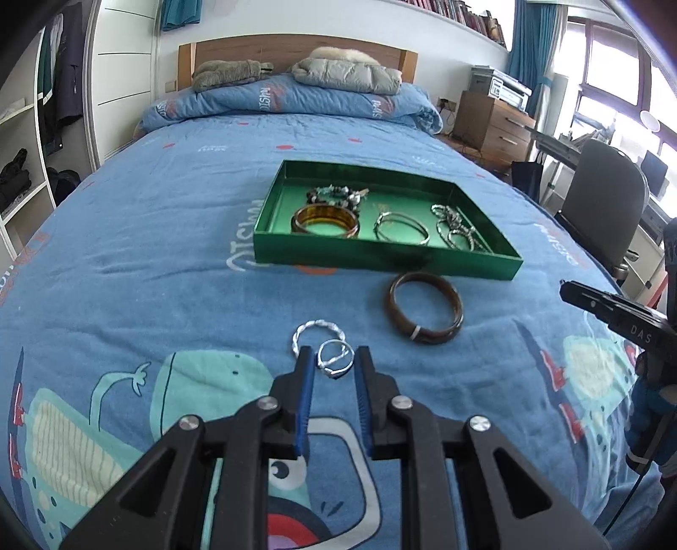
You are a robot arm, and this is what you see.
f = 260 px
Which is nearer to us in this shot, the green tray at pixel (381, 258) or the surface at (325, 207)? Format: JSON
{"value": "green tray at pixel (381, 258)"}
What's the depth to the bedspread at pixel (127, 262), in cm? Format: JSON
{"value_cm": 22.2}
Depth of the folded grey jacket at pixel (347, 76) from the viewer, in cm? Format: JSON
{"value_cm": 94.5}
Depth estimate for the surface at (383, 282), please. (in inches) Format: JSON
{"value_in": 9.5}
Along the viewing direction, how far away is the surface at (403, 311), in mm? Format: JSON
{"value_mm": 219}
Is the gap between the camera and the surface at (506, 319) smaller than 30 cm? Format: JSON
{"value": true}
